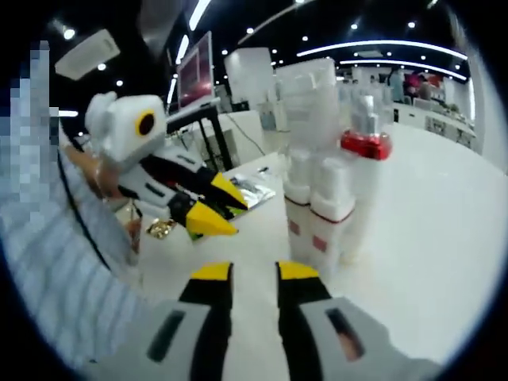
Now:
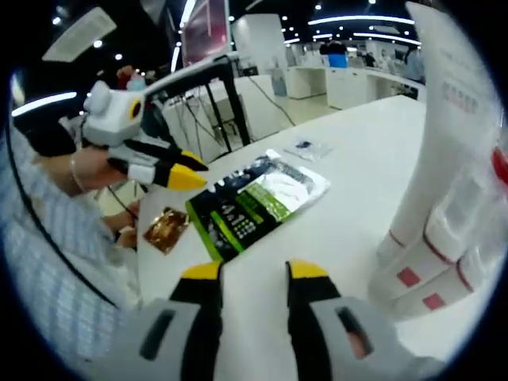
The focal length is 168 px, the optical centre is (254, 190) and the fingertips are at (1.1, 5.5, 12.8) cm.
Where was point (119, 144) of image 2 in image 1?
[130, 169]
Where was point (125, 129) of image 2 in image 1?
[133, 152]
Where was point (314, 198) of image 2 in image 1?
[260, 201]
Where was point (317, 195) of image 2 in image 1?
[262, 200]
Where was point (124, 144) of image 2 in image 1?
[138, 165]
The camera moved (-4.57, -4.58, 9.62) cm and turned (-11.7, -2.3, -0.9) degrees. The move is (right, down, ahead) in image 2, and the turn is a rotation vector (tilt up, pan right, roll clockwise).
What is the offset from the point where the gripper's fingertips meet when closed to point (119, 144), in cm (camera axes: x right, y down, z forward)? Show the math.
Match in image 1: (130, 169)
Lens distortion: too large to triangulate
Depth by eye ≈ 14.8 cm
Right of the camera ≈ -16.4 cm
Down from the camera ≈ -5.5 cm
From the fingertips = (right, down, depth) − fingertips = (-16.4, -5.5, 14.8) − (1.1, 5.5, 12.8) = (-17.5, -11.0, 2.0) cm
Between the fingers? no
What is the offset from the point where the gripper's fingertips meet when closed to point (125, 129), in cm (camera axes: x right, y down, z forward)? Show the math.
Match in image 1: (133, 152)
Lens distortion: too large to triangulate
Depth by eye ≈ 14.8 cm
Right of the camera ≈ -15.6 cm
Down from the camera ≈ -7.3 cm
From the fingertips = (right, down, depth) − fingertips = (-15.6, -7.3, 14.8) − (1.1, 5.5, 12.8) = (-16.7, -12.8, 2.0) cm
Between the fingers? no
